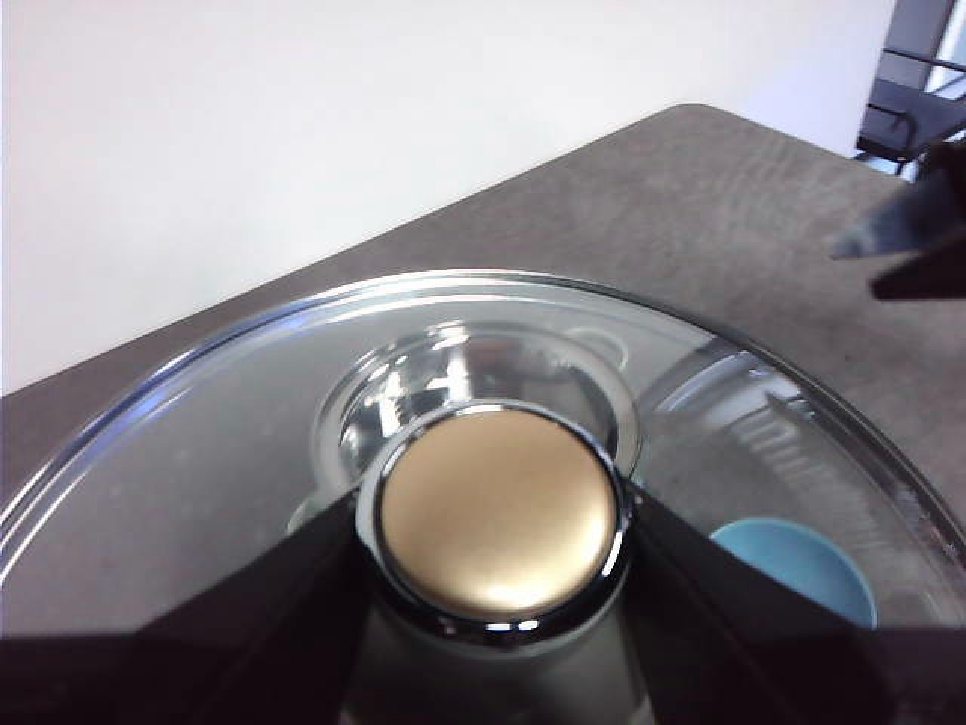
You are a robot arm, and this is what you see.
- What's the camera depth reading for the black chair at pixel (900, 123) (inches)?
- 67.6 inches
